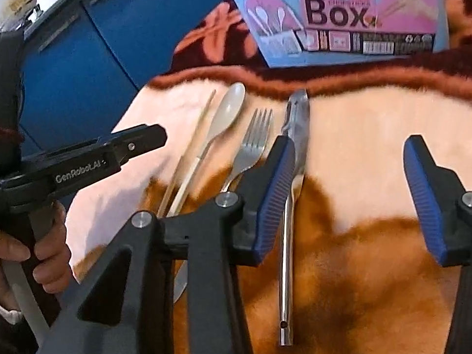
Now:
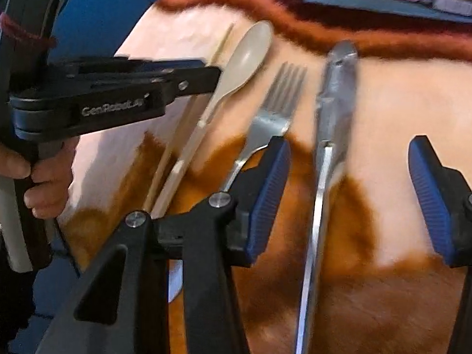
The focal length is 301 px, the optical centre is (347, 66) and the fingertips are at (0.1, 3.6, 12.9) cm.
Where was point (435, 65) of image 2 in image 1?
[366, 92]
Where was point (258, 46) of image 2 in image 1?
[235, 100]
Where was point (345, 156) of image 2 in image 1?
[304, 164]
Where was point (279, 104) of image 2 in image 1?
[255, 138]
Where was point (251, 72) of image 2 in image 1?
[232, 119]
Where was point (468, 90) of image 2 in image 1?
[392, 104]
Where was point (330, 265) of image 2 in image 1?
[299, 241]
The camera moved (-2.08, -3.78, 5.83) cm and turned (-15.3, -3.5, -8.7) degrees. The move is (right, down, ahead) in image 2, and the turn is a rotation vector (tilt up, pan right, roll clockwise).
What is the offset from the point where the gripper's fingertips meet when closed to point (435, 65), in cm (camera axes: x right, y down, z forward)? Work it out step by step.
Match in image 1: (366, 92)
Lens distortion: small
Corrected for the turn = (366, 92) rotated by (15.3, 3.5, 8.7) degrees = (387, 15)
Parallax in y = 15 - 65 = -50 px
Pixels from centre = 15 - 66 = -51 px
Depth = (focal length × move down - pixels from centre × move ahead) / parallax = (301 × (-3.78) - (-51) × 5.83) / (-50) = (-1137.78 - (-297.33)) / (-50) = -840.45 / (-50) = 16.8 cm
Right of the camera ≈ 5.1 cm
Down from the camera ≈ -0.1 cm
Offset = (right, down, depth) - fingertips = (5.1, -0.1, 16.8) - (0.1, 3.6, 12.9) = (5.0, -3.7, 3.9) cm
Would the fingertips close on that exact spot? no
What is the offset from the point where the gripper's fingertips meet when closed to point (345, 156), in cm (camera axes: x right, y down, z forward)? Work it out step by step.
Match in image 1: (304, 164)
Lens distortion: small
Corrected for the turn = (304, 164) rotated by (15.3, 3.5, 8.7) degrees = (317, 74)
Parallax in y = 74 - 156 = -82 px
Pixels from centre = 74 - 66 = 8 px
Depth = (focal length × move down - pixels from centre × move ahead) / parallax = (301 × (-3.78) - 8 × 5.83) / (-82) = (-1137.78 - 46.64) / (-82) = -1184.42 / (-82) = 14.4 cm
Right of the camera ≈ -0.1 cm
Down from the camera ≈ 4.5 cm
Offset = (right, down, depth) - fingertips = (-0.1, 4.5, 14.4) - (0.1, 3.6, 12.9) = (-0.2, 0.9, 1.5) cm
Would the fingertips close on that exact spot? maybe
